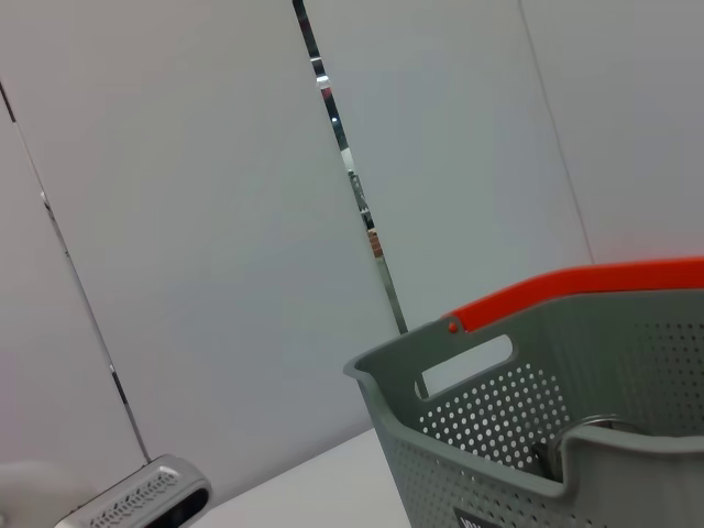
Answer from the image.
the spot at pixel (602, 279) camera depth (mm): 604
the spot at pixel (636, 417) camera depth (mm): 618
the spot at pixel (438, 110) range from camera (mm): 782
